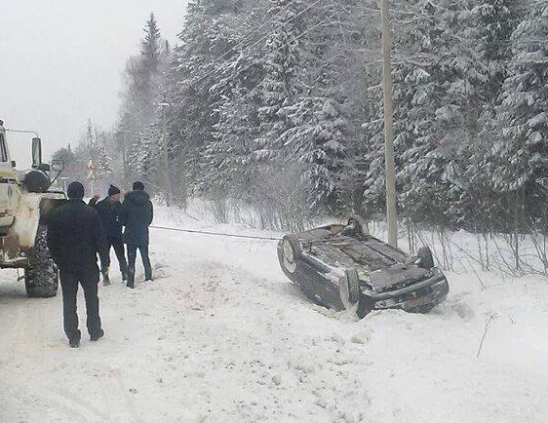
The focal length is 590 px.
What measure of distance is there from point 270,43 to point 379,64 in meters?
7.49

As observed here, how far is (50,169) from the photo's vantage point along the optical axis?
11.4 m

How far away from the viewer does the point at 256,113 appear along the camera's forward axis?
3333cm

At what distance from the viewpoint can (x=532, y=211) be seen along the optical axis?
15080 millimetres

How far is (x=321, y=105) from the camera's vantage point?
23619 millimetres

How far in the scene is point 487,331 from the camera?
312 inches

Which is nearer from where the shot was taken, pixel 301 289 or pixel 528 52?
pixel 301 289

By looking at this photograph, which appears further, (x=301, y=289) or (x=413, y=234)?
(x=413, y=234)

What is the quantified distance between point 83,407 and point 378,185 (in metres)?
17.3

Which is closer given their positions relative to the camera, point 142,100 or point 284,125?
point 284,125

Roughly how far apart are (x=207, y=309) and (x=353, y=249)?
3.16 meters

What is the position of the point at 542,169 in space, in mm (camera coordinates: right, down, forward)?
(7266, -1148, 15919)

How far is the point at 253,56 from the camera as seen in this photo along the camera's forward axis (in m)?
32.0

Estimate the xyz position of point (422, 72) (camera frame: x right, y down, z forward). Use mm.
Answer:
(4968, -4642, 19616)

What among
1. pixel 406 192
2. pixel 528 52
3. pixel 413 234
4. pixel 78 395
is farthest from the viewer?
pixel 406 192

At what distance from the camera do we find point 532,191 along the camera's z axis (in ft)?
52.4

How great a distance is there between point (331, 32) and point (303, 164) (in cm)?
701

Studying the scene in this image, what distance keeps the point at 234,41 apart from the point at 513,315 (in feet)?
95.9

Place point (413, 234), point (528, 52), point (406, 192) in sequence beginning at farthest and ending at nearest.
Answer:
point (406, 192) → point (528, 52) → point (413, 234)

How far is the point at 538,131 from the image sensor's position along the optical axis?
15.7 m

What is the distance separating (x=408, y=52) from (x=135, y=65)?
179ft

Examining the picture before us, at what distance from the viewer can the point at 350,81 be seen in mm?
24086

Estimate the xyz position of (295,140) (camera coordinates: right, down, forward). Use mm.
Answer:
(889, -2864, 23781)
